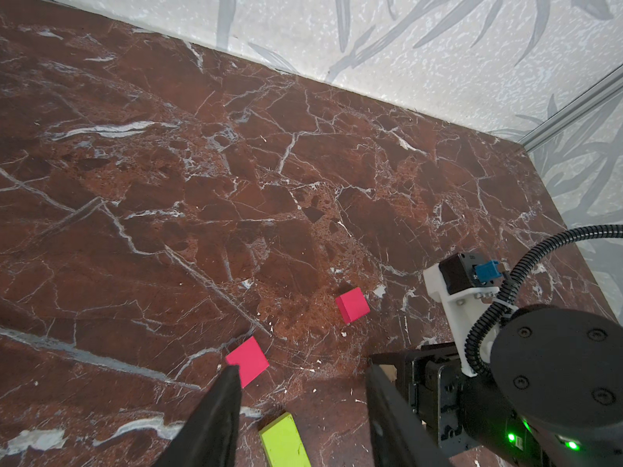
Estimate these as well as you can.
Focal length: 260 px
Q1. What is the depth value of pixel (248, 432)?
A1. 9.2 in

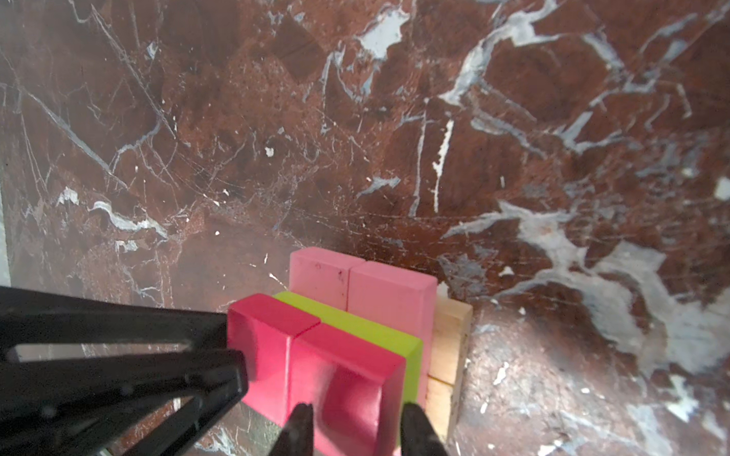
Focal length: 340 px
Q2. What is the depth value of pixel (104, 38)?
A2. 9.9 in

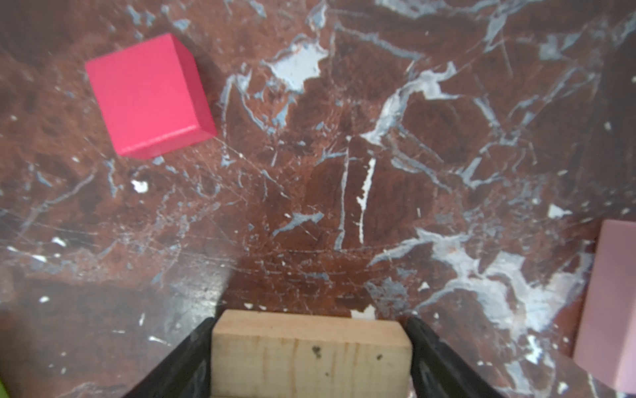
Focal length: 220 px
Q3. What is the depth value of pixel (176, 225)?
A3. 3.7 in

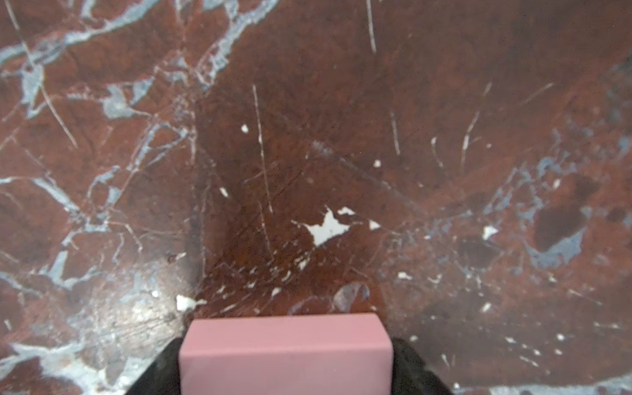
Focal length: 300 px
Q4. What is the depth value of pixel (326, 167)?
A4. 3.5 in

